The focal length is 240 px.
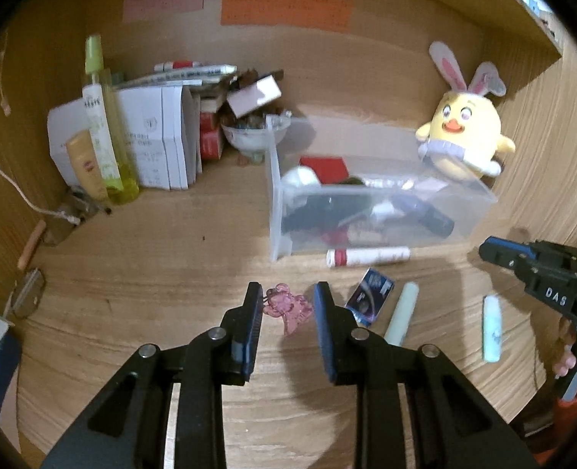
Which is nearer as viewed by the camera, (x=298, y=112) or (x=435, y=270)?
(x=435, y=270)

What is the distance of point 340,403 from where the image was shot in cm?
12.4

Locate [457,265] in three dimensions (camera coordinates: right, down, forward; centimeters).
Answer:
(19.2, 3.6, 21.5)

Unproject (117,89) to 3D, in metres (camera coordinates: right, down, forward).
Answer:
(-0.197, -0.166, 0.176)

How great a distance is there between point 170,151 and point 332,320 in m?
0.252

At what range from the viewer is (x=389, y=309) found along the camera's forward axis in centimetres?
17.9

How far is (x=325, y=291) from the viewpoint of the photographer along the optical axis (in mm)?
110

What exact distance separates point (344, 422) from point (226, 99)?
380 mm

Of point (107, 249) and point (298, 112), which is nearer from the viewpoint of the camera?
point (107, 249)

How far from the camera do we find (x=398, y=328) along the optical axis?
0.152 m

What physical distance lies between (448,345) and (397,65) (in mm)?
444

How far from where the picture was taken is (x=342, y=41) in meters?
0.286

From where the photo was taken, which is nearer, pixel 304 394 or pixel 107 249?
pixel 304 394

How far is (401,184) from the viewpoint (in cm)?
32.0

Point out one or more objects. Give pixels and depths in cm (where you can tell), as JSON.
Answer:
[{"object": "blue packet", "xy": [370, 296], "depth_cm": 17.9}, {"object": "red-capped white tube", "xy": [368, 256], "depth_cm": 20.3}, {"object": "pink translucent hair clip", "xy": [290, 310]}, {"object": "light blue tube", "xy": [492, 327]}, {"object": "pale green tube", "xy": [402, 314], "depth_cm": 16.1}, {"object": "clear plastic bin", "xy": [480, 191]}]

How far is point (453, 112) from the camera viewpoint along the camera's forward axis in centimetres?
29.8

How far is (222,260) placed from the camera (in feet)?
0.672

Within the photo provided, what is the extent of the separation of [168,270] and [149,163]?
0.484 ft
